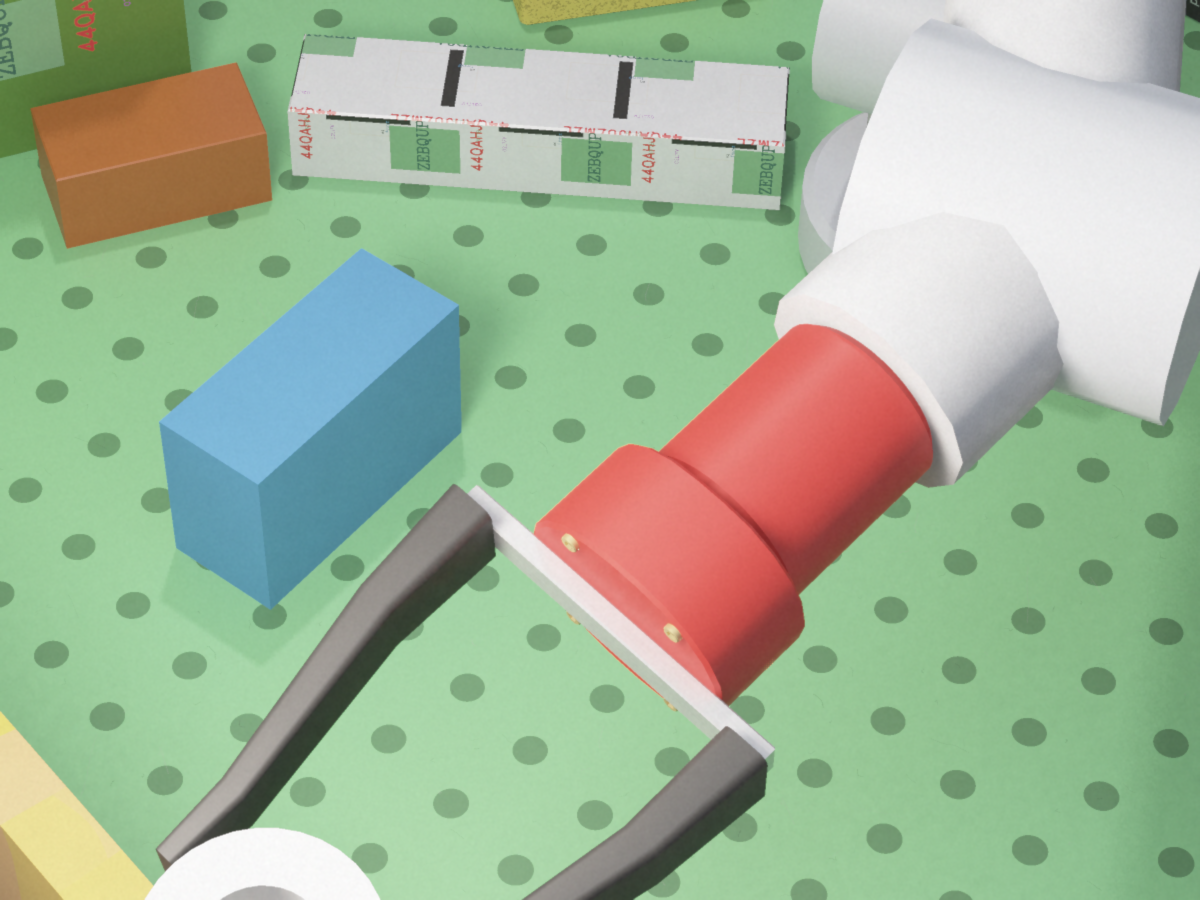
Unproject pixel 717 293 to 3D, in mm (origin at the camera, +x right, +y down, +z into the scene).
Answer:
(46, -62, 1226)

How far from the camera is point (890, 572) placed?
1135mm

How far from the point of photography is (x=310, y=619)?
1.116m

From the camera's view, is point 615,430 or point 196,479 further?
point 615,430

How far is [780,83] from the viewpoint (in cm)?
125.2

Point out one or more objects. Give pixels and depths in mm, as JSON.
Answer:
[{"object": "box", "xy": [539, 121], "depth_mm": 1235}]

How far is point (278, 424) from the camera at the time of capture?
108.4 cm

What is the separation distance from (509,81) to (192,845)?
579 mm

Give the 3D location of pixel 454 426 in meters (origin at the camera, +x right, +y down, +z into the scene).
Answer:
(-0.055, -0.009, 1.168)

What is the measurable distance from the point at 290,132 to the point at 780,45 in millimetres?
219

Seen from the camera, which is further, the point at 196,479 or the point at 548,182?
the point at 548,182

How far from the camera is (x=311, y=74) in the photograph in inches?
49.23

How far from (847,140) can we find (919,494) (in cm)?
15.9

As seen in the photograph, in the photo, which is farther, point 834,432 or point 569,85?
point 569,85

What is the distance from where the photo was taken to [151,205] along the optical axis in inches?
48.55

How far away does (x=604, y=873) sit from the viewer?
2.363 feet

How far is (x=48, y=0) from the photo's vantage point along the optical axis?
121.8 cm

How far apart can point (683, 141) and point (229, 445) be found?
254mm
